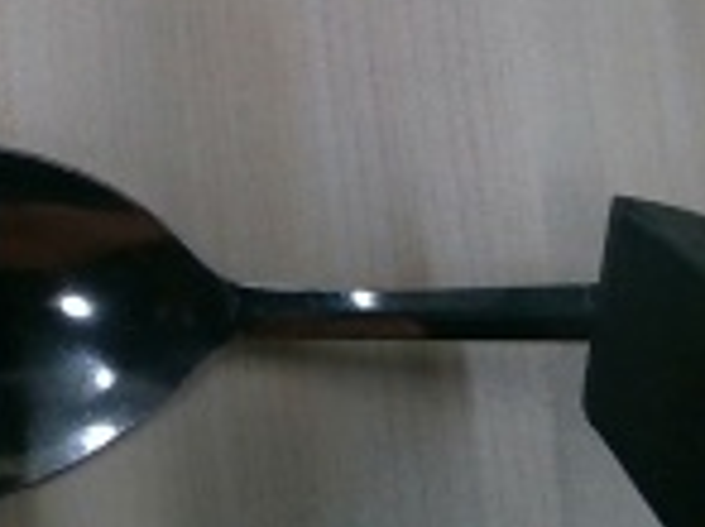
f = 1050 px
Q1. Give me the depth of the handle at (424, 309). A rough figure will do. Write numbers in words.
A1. Twelve centimetres.

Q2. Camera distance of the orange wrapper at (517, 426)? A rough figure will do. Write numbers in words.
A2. Not found.

